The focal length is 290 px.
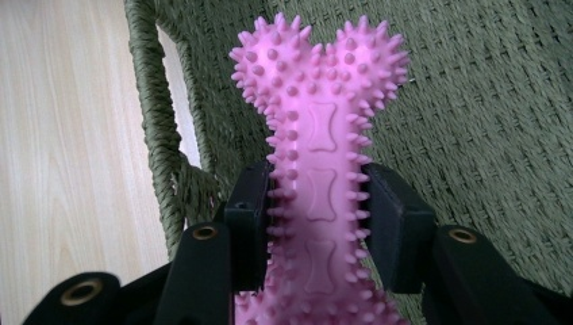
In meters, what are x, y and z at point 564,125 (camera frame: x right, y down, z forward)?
(0.180, -0.024, 0.189)

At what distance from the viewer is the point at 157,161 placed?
0.108 metres

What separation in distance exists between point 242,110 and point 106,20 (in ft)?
0.571

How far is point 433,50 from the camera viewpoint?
0.212 metres

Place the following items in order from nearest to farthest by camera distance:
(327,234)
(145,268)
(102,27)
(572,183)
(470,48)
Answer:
1. (327,234)
2. (572,183)
3. (470,48)
4. (145,268)
5. (102,27)

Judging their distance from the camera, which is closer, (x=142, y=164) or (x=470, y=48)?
(x=470, y=48)

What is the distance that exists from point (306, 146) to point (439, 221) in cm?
15.8

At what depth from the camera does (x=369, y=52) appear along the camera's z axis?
7.9 cm

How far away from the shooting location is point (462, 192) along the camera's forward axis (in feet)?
0.637

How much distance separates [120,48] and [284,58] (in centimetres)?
25.6

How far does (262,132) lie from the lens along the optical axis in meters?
0.224

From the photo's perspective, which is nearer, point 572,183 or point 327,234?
point 327,234

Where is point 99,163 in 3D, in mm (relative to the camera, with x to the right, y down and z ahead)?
(-163, 1, 255)

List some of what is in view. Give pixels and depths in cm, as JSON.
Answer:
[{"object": "pink spiky bone toy", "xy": [318, 168], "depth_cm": 7.6}]

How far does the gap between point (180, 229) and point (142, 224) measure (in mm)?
162

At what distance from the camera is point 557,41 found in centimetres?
19.7

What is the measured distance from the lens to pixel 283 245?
0.075 m

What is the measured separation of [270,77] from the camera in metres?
0.080
